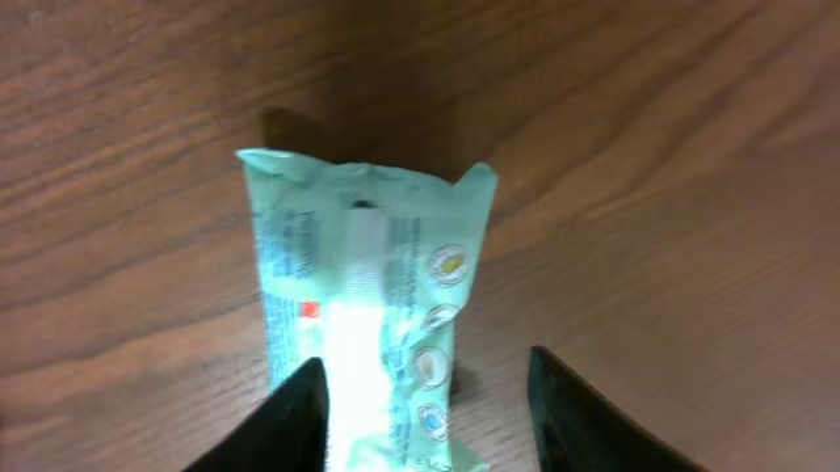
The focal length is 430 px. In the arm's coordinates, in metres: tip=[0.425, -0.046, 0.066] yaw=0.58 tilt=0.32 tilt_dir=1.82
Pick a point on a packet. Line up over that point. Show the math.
Packet: at (369, 230)
Spot straight below the gripper: (403, 332)
Offset right in the picture ≈ -0.010 m
Offset up in the picture ≈ 0.032 m
Picture right, in the arm's axes = (cos(yaw), sin(yaw)) = (cos(0.58), sin(0.58)) = (0.836, 0.548)
Picture up, in the arm's axes = (-sin(yaw), cos(yaw)) = (-0.548, 0.836)
Move = offset right · picture right + offset up · picture up = -0.010 · (0.836, 0.548) + 0.032 · (-0.548, 0.836) = (-0.026, 0.021) m
Target = tip + move = (0.425, -0.046) + (-0.026, 0.021) = (0.399, -0.025) m
Distance to move = √((-0.026)² + 0.021²) = 0.033 m
Lined up before moving (within 0.02 m)? 0.033 ≥ 0.02, so no
